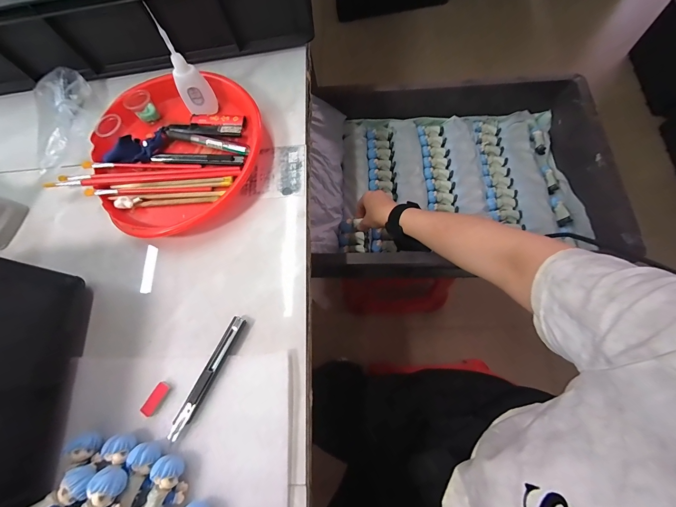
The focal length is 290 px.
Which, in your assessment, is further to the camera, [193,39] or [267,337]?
[193,39]

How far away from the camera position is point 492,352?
899 mm

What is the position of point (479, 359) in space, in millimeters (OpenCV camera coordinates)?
(454, 338, 931)

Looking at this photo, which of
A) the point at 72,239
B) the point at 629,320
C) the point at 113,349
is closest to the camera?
the point at 629,320

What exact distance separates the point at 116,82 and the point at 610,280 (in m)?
0.707

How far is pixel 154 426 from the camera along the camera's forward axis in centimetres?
30.8

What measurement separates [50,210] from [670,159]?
72.02 inches

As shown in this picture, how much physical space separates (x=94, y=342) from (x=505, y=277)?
1.616ft

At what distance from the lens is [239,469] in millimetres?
290

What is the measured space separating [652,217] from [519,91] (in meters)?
1.066

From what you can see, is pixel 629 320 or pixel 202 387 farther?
pixel 202 387

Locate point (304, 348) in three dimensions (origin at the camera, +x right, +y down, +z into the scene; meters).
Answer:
(-0.037, 0.106, 0.325)

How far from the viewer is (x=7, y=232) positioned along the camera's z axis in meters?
0.398

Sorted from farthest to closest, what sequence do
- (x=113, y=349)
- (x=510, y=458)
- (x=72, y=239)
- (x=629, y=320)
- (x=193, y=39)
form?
(x=193, y=39), (x=72, y=239), (x=113, y=349), (x=510, y=458), (x=629, y=320)

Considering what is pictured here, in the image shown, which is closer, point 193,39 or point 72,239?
point 72,239

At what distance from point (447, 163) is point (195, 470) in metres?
0.663

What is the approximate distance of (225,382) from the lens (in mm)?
315

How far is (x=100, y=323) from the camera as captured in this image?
35.7 cm

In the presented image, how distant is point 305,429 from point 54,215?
45.1cm

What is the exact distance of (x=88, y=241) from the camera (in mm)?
395

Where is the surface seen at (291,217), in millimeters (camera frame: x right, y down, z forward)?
(-60, -47, 374)

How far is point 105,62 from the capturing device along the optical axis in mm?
466

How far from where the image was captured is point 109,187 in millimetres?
397
